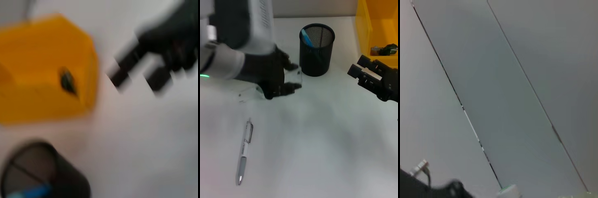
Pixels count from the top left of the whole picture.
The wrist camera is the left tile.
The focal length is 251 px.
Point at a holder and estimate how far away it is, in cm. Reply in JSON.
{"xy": [44, 173], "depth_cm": 37.1}
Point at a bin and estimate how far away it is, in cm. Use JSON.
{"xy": [28, 86], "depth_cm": 36.2}
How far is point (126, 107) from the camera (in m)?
0.436
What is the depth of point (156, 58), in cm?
46.9
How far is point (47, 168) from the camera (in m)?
0.369
